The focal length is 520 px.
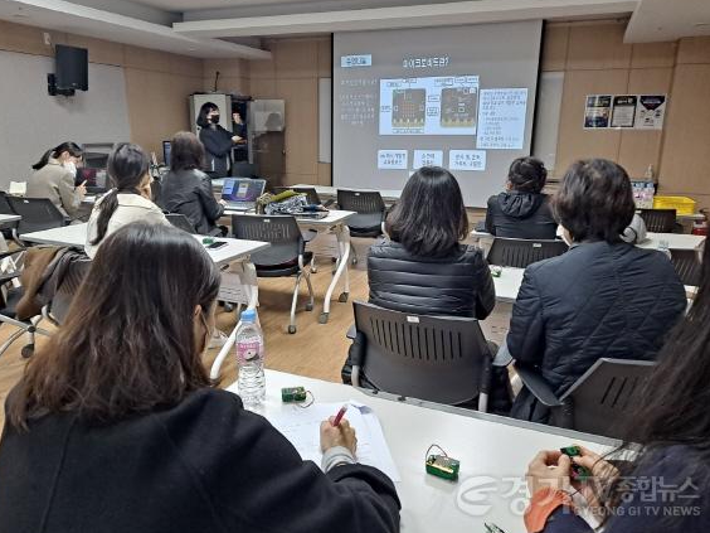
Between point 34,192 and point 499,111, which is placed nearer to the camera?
point 34,192

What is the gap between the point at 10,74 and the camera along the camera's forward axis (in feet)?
18.8

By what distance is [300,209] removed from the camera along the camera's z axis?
174 inches

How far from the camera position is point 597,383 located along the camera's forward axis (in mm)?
1528

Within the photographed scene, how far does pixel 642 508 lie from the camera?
0.64 m

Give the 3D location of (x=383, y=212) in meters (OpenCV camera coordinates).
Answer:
(0.30, -0.58, 5.55)

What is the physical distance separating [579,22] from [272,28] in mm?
3854

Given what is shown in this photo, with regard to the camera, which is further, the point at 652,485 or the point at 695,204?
the point at 695,204

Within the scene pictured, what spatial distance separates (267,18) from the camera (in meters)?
6.39

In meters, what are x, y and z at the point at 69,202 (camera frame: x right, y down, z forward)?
(-2.68, -0.60, 4.81)

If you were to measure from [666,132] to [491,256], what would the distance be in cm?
459

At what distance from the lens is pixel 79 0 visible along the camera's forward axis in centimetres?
574

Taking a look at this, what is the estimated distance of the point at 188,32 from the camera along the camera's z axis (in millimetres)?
6616

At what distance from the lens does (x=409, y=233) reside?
2049 mm

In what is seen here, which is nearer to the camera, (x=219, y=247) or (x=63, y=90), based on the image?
(x=219, y=247)

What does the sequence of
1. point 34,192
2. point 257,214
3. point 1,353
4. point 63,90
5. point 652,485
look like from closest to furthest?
point 652,485 → point 1,353 → point 257,214 → point 34,192 → point 63,90

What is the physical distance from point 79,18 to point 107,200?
156 inches

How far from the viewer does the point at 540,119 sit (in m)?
6.85

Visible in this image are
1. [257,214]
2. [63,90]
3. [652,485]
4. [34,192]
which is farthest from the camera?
[63,90]

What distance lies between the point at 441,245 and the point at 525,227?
2.01m

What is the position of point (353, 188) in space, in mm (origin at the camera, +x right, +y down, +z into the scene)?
(-30, -1169, 7733)

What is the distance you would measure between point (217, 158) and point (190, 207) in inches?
152

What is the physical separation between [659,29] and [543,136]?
170 centimetres
